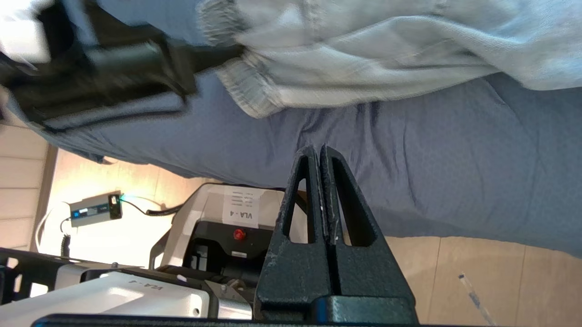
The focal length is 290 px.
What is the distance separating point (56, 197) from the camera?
135.6 centimetres

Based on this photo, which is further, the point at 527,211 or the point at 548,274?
the point at 548,274

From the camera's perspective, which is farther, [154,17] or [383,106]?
[154,17]

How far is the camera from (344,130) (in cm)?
35.0

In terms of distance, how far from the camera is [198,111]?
411 mm

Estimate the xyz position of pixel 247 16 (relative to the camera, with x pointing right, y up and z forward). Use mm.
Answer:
(-43, 137, 271)

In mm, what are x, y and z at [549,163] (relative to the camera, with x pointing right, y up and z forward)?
(260, 0, 293)

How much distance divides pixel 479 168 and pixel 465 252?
0.734m

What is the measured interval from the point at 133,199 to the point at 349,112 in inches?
45.60

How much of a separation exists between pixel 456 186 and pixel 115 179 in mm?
1327

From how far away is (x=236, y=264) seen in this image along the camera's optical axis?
2.587 feet

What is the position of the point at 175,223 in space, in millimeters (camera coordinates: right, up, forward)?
(-348, -177, 859)

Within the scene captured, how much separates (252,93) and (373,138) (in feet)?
0.491

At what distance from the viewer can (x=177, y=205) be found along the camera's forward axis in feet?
3.803

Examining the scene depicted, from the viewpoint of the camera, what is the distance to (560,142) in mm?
292

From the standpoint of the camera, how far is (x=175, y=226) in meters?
0.858

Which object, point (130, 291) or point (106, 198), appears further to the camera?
point (106, 198)

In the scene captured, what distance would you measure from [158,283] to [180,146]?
23.5 centimetres

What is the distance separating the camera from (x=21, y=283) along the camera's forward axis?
550 millimetres

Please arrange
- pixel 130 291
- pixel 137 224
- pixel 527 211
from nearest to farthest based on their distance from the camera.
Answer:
pixel 527 211 → pixel 130 291 → pixel 137 224

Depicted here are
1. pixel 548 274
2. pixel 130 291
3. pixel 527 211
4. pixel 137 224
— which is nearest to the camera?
pixel 527 211

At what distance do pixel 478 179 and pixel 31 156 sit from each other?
5.528ft

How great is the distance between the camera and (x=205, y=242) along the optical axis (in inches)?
32.34
